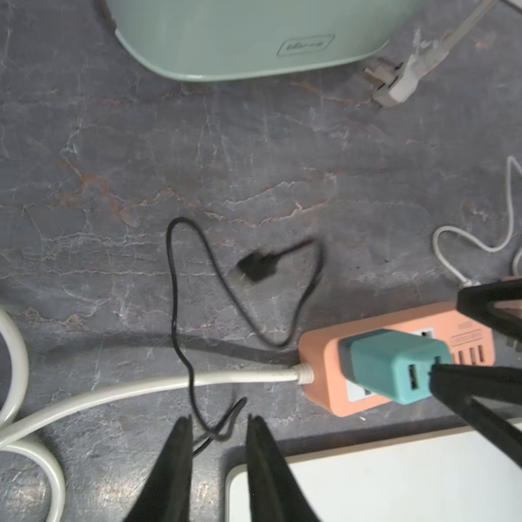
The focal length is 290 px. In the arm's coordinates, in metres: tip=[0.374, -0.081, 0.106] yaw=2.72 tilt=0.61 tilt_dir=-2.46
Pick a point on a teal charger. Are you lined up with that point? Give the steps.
Teal charger: pixel (387, 359)
Going straight down, the gripper lands at: (171, 356)
Error right in the image ≈ 0.105 m
Error up in the image ≈ 0.006 m
Image right, in the arm's axes = (cos(yaw), sin(yaw)) = (cos(2.72), sin(2.72)) = (-0.912, 0.409)
Image up, in the arm's axes = (-sin(yaw), cos(yaw)) = (-0.409, -0.912)
Move = error right × image right + error up × image up = 0.105 × (-0.912, 0.409) + 0.006 × (-0.409, -0.912) = (-0.098, 0.037) m
Target = tip + move = (0.374, -0.081) + (-0.098, 0.037) = (0.276, -0.044) m
Length of the move = √((-0.098)² + 0.037²) = 0.105 m
Lined up (within 0.02 m)? 0.105 ≥ 0.02, so no
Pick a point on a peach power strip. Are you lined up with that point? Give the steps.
Peach power strip: pixel (436, 321)
Going straight down, the gripper lands at: (171, 356)
Error right in the image ≈ 0.176 m
Error up in the image ≈ 0.020 m
Image right, in the arm's axes = (cos(yaw), sin(yaw)) = (cos(2.72), sin(2.72)) = (-0.912, 0.409)
Image up, in the arm's axes = (-sin(yaw), cos(yaw)) = (-0.409, -0.912)
Move = error right × image right + error up × image up = 0.176 × (-0.912, 0.409) + 0.020 × (-0.409, -0.912) = (-0.169, 0.054) m
Target = tip + move = (0.374, -0.081) + (-0.169, 0.054) = (0.205, -0.027) m
Length of the move = √((-0.169)² + 0.054²) = 0.177 m
Lined up (within 0.02 m)? 0.177 ≥ 0.02, so no
